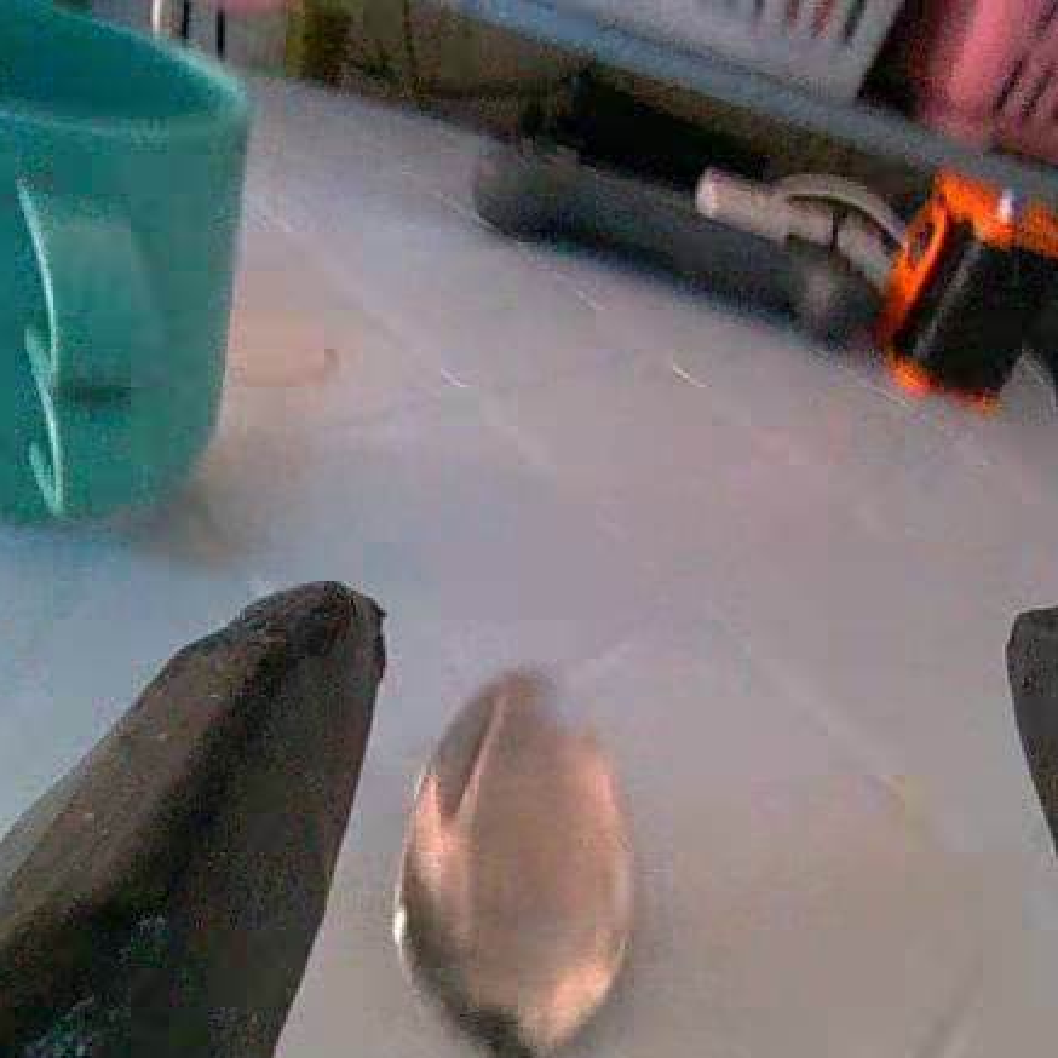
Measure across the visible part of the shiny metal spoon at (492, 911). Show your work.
Actual size ~ 4.3 cm
Edges: (395, 897), (630, 932)
Size in the image = sqrt((630 - 395)**2 + (932 - 897)**2) = 238 px
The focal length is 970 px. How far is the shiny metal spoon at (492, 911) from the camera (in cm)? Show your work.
Distance = focal length * actual size / size in the image = 970 * 4.3 / 238 = 17.5 cm
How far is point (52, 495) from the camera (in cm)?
18.4
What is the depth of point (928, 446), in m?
0.423
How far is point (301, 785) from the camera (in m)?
0.079
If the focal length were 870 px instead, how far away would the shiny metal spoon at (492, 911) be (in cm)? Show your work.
Distance = focal length * actual size / size in the image = 870 * 4.3 / 238 = 15.7 cm
